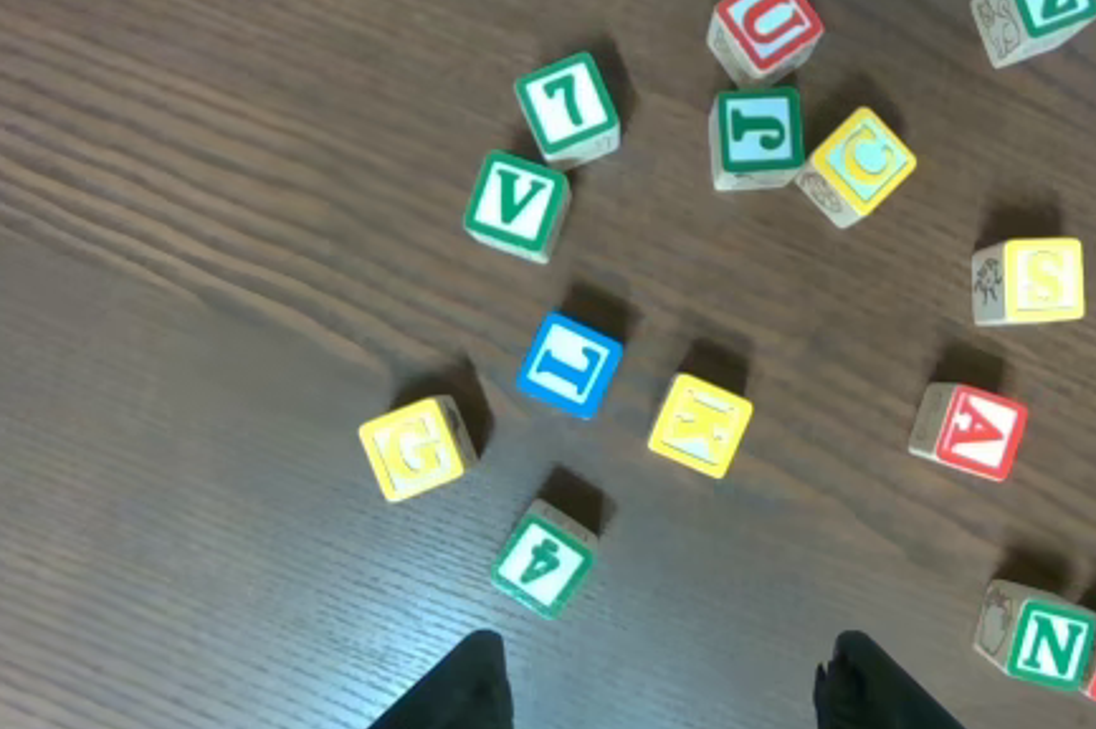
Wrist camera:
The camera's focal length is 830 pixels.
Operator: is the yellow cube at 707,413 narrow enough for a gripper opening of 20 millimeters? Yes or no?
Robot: no
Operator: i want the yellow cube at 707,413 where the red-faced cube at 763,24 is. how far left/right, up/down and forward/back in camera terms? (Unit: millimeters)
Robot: right 20 millimeters, up 141 millimeters, back 2 millimeters
